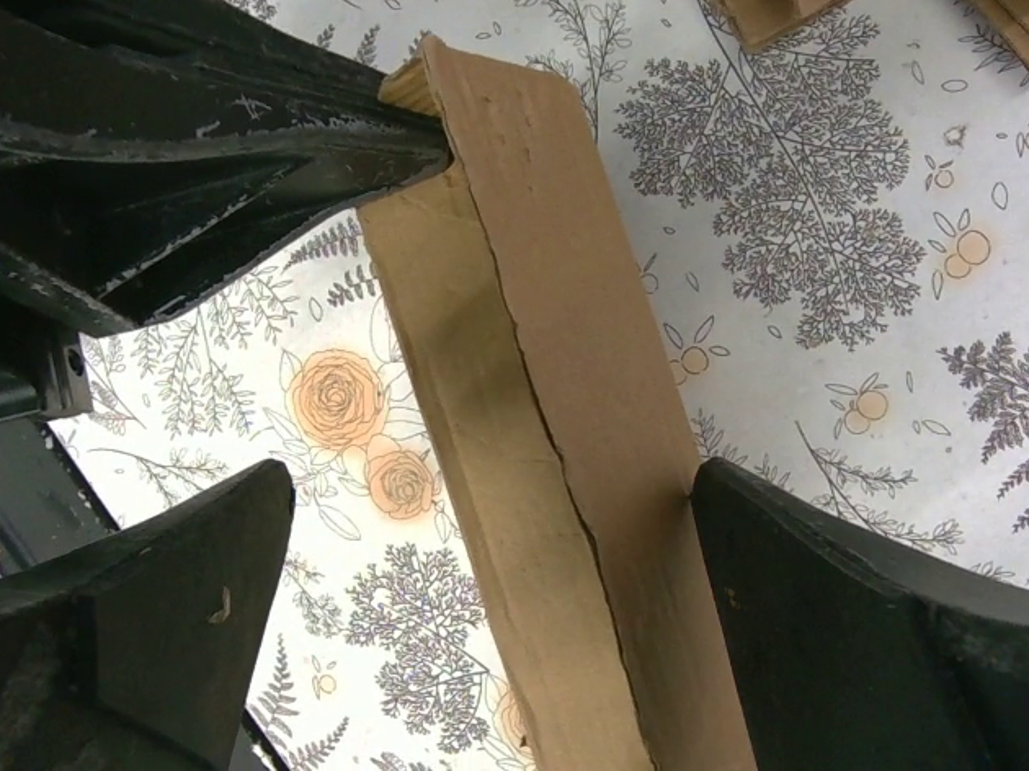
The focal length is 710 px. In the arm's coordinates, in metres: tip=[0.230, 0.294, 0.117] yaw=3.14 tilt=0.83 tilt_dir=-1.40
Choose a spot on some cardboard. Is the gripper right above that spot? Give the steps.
Cardboard: pixel (520, 312)
Spot straight below the gripper: (551, 417)
Error right in the picture ≈ 0.008 m (measured in the arm's xy plane; from this camera angle, the point appears left of the landing spot)
Error up in the picture ≈ 0.033 m
Picture right, in the arm's axes = (cos(yaw), sin(yaw)) = (cos(3.14), sin(3.14)) = (-1.000, 0.002)
Picture up, in the arm's axes = (-sin(yaw), cos(yaw)) = (-0.002, -1.000)
Move = error right × picture right + error up × picture up = 0.008 × (-1.000, 0.002) + 0.033 × (-0.002, -1.000) = (-0.008, -0.033) m
Target = tip + move = (0.230, 0.294) + (-0.008, -0.033) = (0.222, 0.261) m
Distance to move = √((-0.008)² + (-0.033)²) = 0.034 m
Lined up (within 0.02 m)? 0.034 ≥ 0.02, so no
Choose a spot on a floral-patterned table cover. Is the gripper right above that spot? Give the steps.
Floral-patterned table cover: pixel (904, 214)
Spot straight below the gripper: (551, 417)
Error right in the picture ≈ 0.118 m
Error up in the picture ≈ 0.068 m
Picture right, in the arm's axes = (cos(yaw), sin(yaw)) = (cos(3.14), sin(3.14)) = (-1.000, 0.002)
Picture up, in the arm's axes = (-sin(yaw), cos(yaw)) = (-0.002, -1.000)
Move = error right × picture right + error up × picture up = 0.118 × (-1.000, 0.002) + 0.068 × (-0.002, -1.000) = (-0.118, -0.068) m
Target = tip + move = (0.230, 0.294) + (-0.118, -0.068) = (0.112, 0.226) m
Distance to move = √((-0.118)² + (-0.068)²) = 0.136 m
Lined up (within 0.02 m)? 0.136 ≥ 0.02, so no
